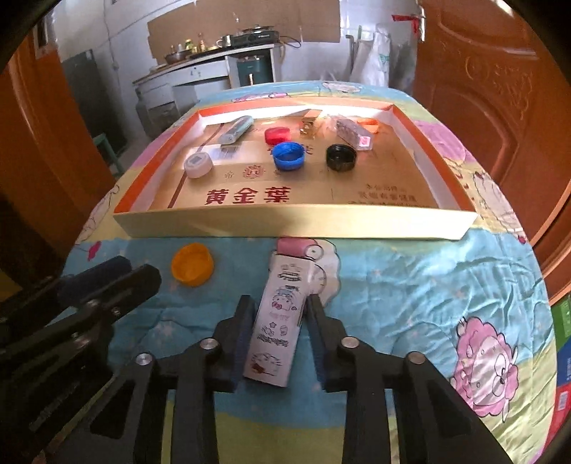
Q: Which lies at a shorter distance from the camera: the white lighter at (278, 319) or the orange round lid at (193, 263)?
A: The white lighter sits closer.
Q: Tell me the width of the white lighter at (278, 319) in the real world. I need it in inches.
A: Around 1.0 in, I'd say.
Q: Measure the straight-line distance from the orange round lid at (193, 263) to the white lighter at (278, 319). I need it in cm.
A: That's roughly 7.1 cm.
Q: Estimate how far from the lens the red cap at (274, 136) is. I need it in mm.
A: About 220 mm.
